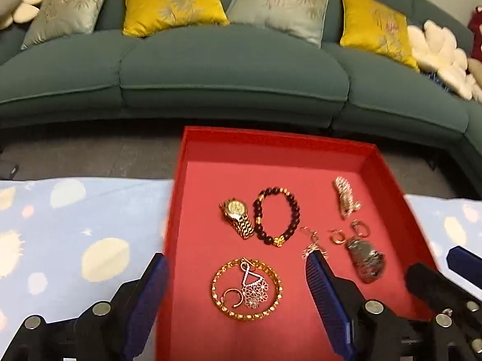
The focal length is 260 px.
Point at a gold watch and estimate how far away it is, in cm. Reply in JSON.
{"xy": [233, 209], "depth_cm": 24.4}
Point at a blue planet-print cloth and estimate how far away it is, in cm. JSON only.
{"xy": [47, 248], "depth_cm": 19.9}
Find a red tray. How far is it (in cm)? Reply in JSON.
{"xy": [222, 164], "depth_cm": 30.5}
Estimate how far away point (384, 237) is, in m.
0.258
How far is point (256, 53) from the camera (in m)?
0.695
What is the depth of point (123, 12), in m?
0.833
